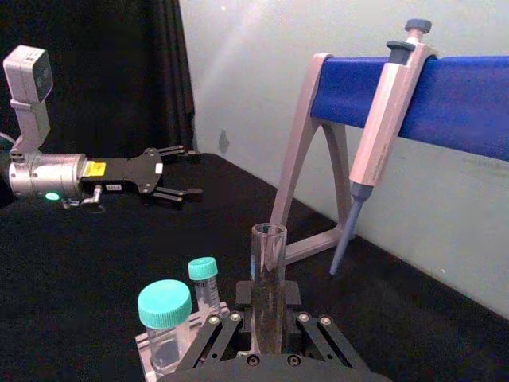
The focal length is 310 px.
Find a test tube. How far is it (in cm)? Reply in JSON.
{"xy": [262, 329], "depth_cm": 14.5}
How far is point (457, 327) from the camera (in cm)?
33.3
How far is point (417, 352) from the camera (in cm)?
30.9
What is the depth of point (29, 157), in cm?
36.3
